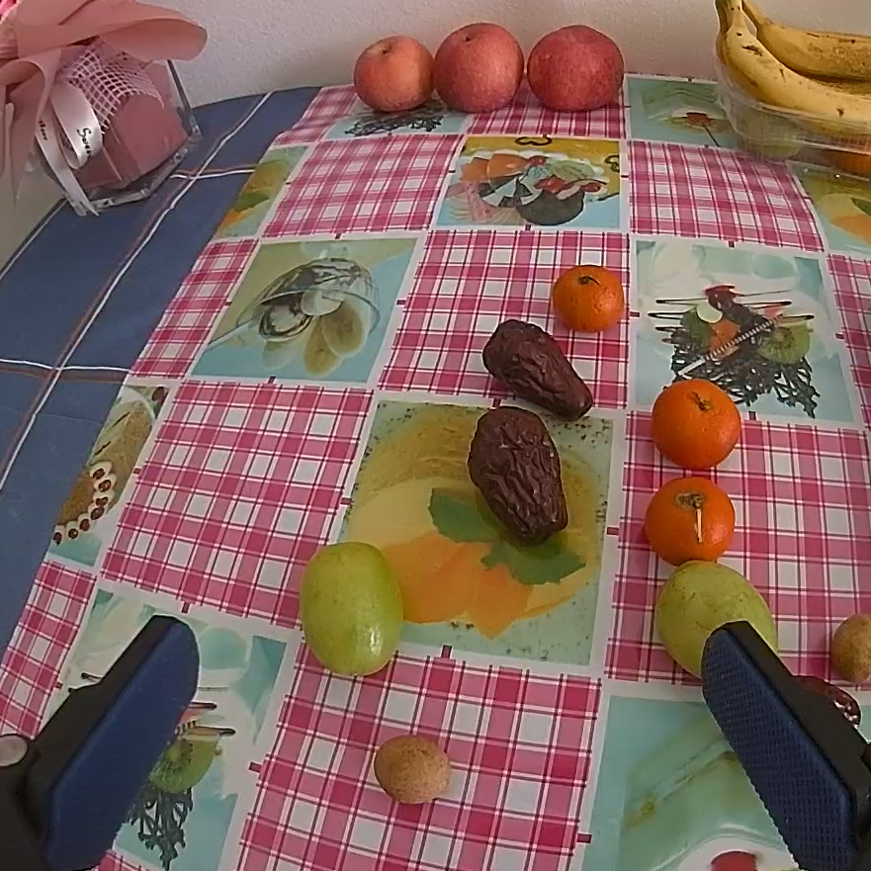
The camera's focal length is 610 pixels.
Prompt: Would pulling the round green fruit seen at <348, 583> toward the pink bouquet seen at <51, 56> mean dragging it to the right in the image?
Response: no

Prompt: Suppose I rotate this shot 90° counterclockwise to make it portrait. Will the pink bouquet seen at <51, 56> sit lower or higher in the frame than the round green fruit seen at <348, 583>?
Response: lower

